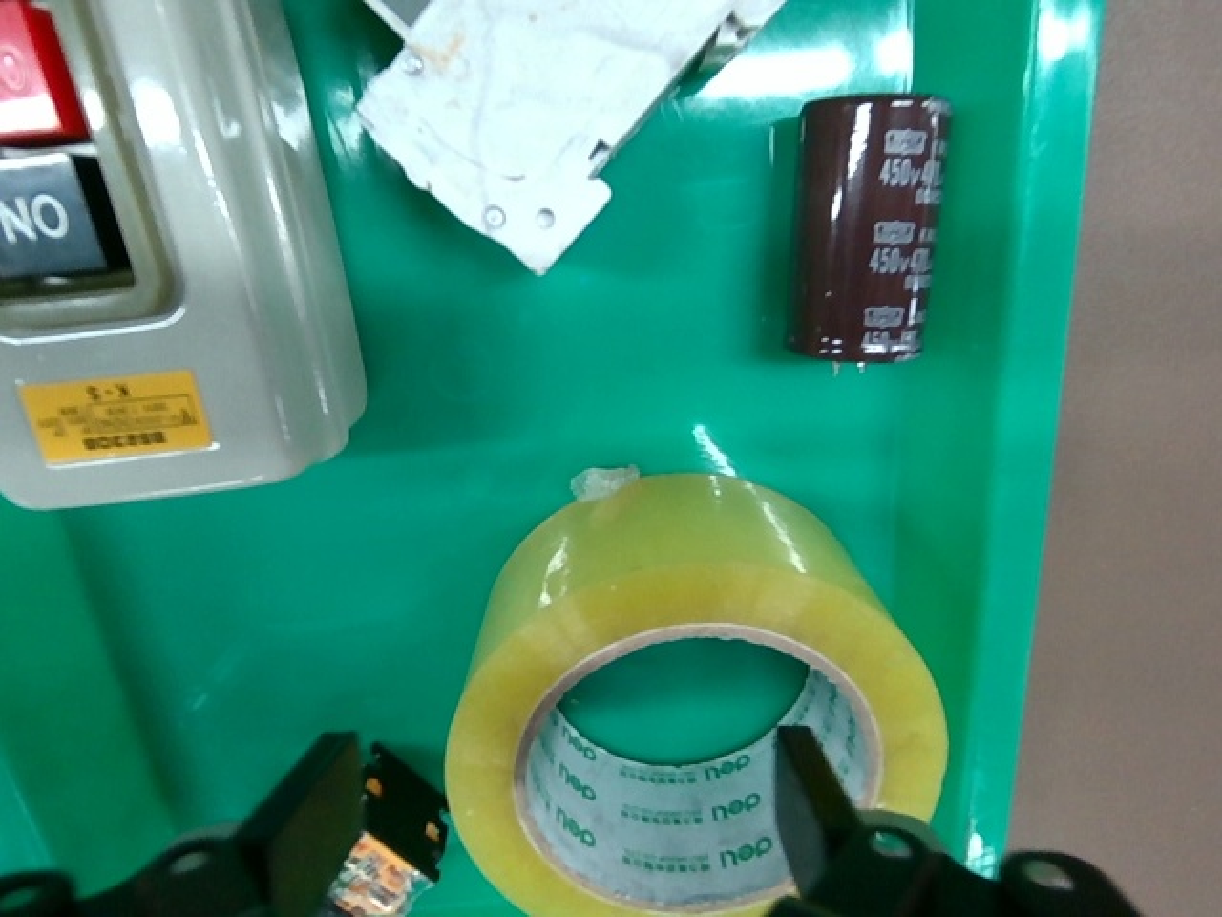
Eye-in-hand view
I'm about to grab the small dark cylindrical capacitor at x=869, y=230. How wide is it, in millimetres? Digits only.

26

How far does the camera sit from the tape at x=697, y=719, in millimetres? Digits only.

214

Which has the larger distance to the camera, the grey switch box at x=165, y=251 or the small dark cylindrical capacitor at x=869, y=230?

small dark cylindrical capacitor

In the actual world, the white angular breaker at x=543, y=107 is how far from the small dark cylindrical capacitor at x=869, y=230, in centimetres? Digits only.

6.7

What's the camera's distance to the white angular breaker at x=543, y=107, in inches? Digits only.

5.1

